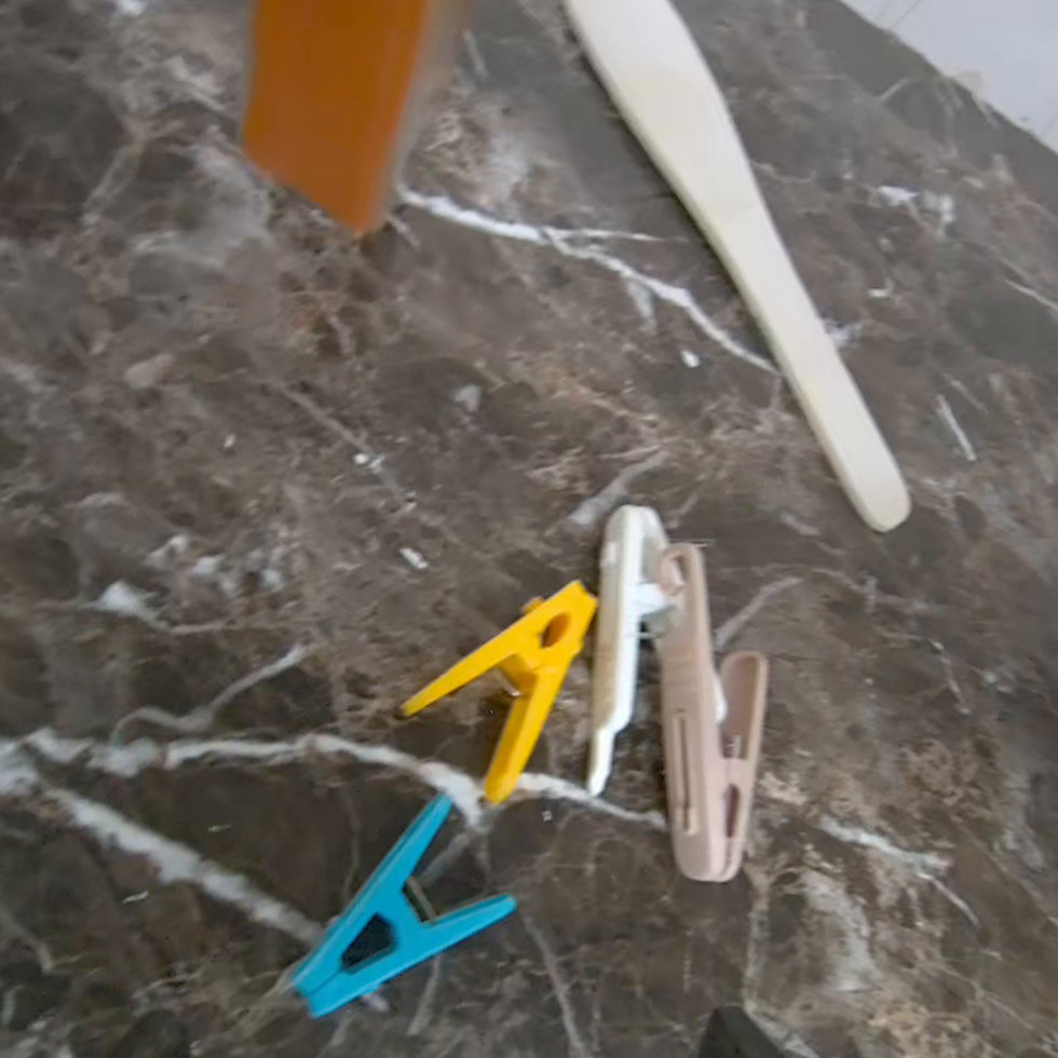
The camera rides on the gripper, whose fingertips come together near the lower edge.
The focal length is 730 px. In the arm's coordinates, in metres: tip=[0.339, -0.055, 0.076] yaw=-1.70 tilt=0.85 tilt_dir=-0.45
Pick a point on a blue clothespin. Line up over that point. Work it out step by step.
Blue clothespin: pixel (398, 926)
Going straight down, the gripper lands at: (343, 996)
Gap right in the image ≈ 0.010 m
Gap up in the image ≈ 0.012 m
Image right, in the arm's axes = (cos(yaw), sin(yaw)) = (cos(-1.70), sin(-1.70)) = (-0.129, -0.992)
Image up, in the arm's axes = (-sin(yaw), cos(yaw)) = (0.992, -0.129)
Move = gap right * image right + gap up * image up = 0.010 * (-0.129, -0.992) + 0.012 * (0.992, -0.129) = (0.011, -0.011) m
Target = tip + move = (0.339, -0.055) + (0.011, -0.011) = (0.350, -0.066) m
Distance to move = sqrt(0.011^2 + (-0.011)^2) = 0.016 m
Lined up before moving (within 0.02 m)? 0.016 < 0.02, so yes
